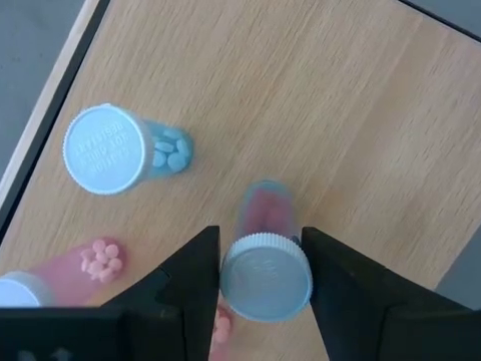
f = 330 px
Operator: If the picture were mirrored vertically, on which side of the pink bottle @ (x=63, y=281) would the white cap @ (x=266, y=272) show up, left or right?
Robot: right
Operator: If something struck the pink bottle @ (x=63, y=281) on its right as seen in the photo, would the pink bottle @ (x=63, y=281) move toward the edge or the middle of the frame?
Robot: the edge
